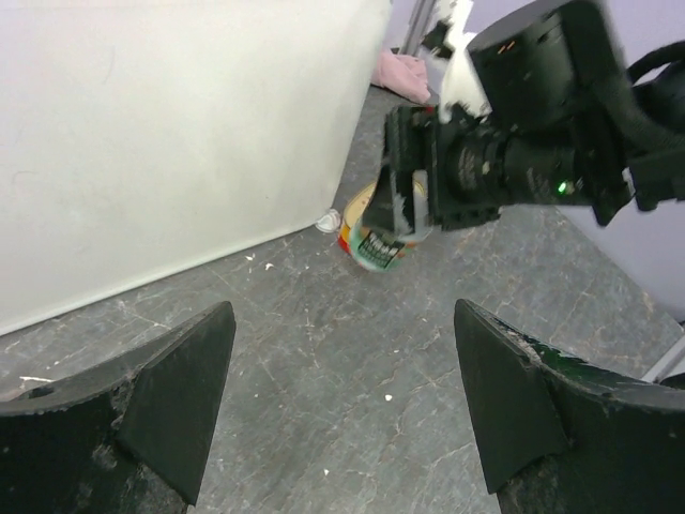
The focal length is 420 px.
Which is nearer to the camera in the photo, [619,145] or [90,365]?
[619,145]

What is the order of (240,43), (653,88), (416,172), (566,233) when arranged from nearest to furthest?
(653,88)
(240,43)
(416,172)
(566,233)

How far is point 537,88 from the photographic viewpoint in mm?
217

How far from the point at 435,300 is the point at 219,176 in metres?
0.30

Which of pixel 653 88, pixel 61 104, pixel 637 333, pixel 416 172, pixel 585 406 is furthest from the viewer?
pixel 637 333

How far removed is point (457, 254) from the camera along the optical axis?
0.59 m

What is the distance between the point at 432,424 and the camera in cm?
43.3

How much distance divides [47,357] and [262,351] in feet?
0.64

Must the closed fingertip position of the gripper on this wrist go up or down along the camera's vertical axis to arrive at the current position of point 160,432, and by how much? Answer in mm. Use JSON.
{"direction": "down", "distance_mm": 19}

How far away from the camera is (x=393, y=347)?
47.5 centimetres

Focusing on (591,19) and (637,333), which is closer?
(591,19)

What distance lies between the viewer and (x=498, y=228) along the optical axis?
0.64m

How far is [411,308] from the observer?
513 millimetres

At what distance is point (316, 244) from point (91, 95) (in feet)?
1.02

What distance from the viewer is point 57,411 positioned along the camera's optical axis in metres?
0.06

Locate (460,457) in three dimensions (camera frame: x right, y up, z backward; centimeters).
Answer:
(11.3, -20.4, -42.0)

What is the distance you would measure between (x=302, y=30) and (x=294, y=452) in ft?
1.18

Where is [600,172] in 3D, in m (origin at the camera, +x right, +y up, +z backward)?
(0.143, 0.047, -0.235)

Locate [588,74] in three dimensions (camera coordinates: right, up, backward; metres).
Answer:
(0.123, 0.093, -0.212)

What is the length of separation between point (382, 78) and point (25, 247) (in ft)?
2.11

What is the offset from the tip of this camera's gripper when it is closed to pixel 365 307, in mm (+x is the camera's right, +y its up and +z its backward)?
(22, -42, -349)

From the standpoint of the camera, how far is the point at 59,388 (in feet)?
0.26

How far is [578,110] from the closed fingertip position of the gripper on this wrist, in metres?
0.17

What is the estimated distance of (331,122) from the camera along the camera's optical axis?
16.16 inches

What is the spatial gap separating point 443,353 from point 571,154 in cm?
30.7

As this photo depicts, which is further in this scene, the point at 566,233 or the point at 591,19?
the point at 566,233

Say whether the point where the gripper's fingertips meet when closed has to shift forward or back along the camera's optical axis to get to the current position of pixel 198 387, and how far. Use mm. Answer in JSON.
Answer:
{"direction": "back", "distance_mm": 36}
